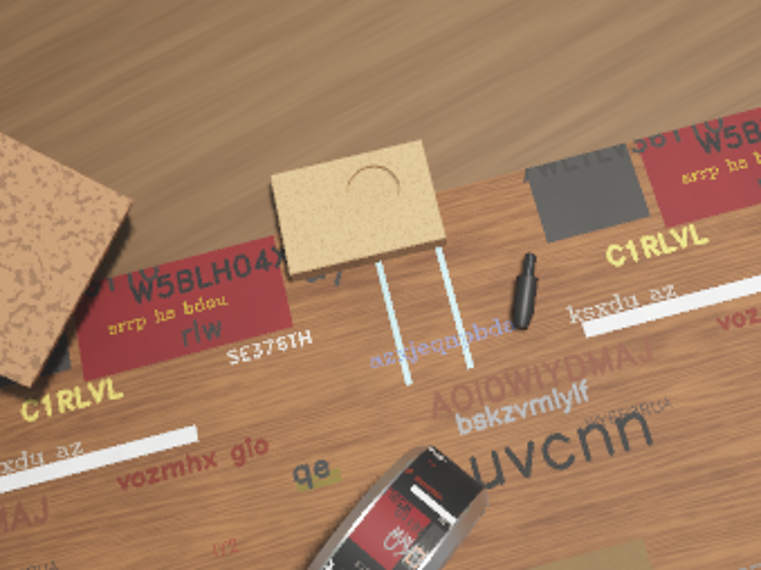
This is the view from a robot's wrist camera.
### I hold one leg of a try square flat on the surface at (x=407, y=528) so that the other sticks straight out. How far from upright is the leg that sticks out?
19 deg

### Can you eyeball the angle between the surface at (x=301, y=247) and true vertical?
90 deg

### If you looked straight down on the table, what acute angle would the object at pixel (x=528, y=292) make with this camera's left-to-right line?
80 deg

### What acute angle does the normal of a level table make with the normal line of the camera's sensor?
16 deg

